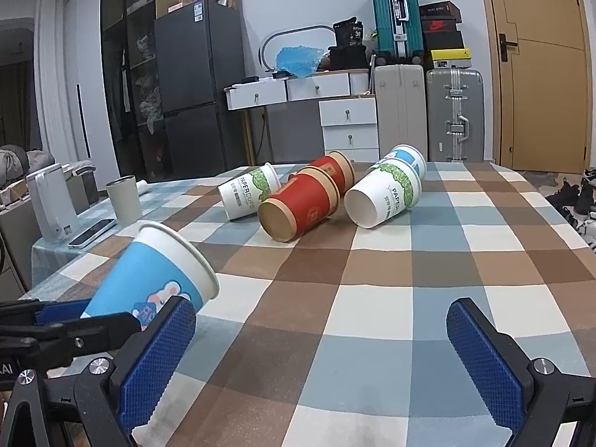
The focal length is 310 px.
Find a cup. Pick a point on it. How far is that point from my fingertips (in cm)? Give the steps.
Where the fingertips would meet: at (323, 301), depth: about 12.9 cm
Cup: at (388, 190), depth: about 35.6 cm
Ahead = object depth - fingertip depth = 35.6 - 12.9 = 22.7 cm
Right of the fingertips: about 7.9 cm
Down from the fingertips: about -6.8 cm
Straight-line distance = sqrt(ahead^2 + right^2 + down^2) = sqrt(22.7^2 + 7.9^2 + (-6.8)^2) = 25.0 cm
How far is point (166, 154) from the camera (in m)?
2.30
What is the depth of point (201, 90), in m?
1.90
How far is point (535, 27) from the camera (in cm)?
156.7
